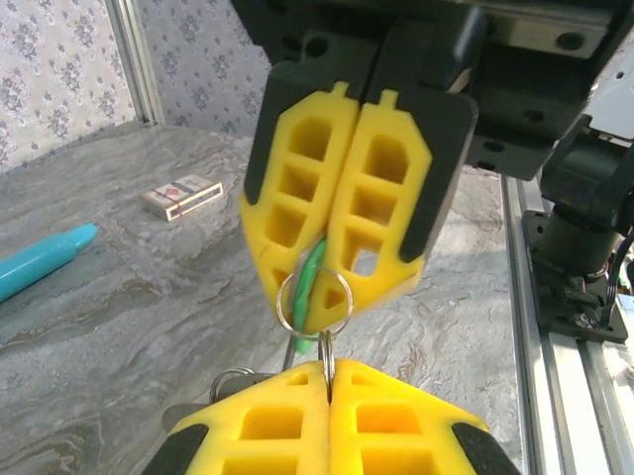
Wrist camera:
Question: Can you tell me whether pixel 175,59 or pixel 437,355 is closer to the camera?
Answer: Pixel 437,355

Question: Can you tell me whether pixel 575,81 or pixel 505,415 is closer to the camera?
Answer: Pixel 575,81

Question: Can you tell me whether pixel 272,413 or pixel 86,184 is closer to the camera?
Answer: Pixel 272,413

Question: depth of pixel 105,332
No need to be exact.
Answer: Roughly 337 millimeters

